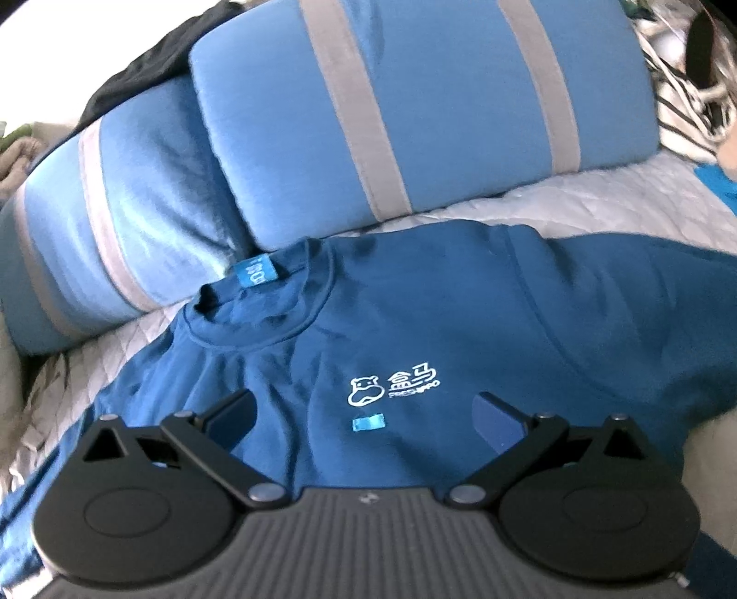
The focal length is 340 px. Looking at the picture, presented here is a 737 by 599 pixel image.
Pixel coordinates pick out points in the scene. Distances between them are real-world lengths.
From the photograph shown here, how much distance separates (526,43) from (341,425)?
41.1 cm

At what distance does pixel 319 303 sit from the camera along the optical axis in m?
0.31

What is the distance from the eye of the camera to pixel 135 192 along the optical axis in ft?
1.15

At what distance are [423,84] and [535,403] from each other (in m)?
0.31

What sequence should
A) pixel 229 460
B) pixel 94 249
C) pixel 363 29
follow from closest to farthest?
pixel 229 460 < pixel 363 29 < pixel 94 249

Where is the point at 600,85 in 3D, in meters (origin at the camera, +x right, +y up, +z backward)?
(0.273, 0.260, -0.261)

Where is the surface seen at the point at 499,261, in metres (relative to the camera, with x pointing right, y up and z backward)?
(0.101, 0.037, -0.243)

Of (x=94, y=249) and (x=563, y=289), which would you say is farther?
(x=94, y=249)

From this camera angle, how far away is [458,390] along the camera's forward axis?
204mm

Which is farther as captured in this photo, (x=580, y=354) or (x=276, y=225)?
(x=276, y=225)

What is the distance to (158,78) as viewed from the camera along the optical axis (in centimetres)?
32.4

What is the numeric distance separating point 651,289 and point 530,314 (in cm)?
9.2

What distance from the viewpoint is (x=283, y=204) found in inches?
14.65

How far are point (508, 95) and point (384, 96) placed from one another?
133mm

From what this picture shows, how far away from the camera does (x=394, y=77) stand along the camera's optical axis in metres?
0.29

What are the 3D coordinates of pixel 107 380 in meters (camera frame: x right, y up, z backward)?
(-0.367, -0.101, -0.376)

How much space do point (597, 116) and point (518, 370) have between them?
1.067 feet

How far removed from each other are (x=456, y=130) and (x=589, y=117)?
170 mm

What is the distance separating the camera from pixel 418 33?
266mm

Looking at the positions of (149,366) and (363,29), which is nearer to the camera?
(363,29)

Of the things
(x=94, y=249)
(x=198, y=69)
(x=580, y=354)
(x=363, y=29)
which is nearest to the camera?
(x=580, y=354)

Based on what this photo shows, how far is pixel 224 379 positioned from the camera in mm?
270

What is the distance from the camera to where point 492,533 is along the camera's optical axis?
0.144 feet
